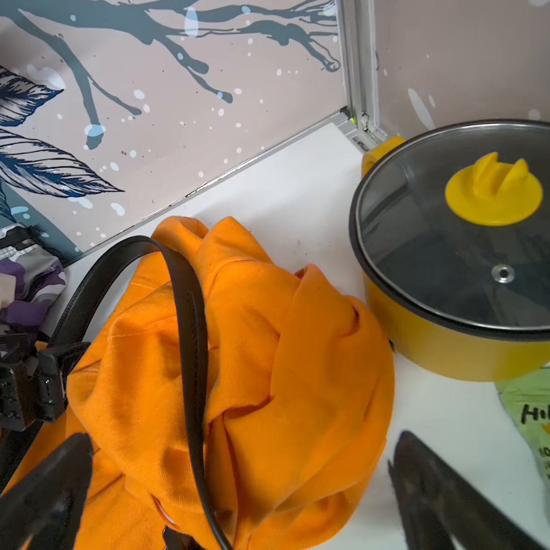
What three-part shift, in the hand's frame, reaches the yellow knob seen at column 495, row 191, in cm?
right: 15.2cm, up: 4.5cm, forward: 12.5cm

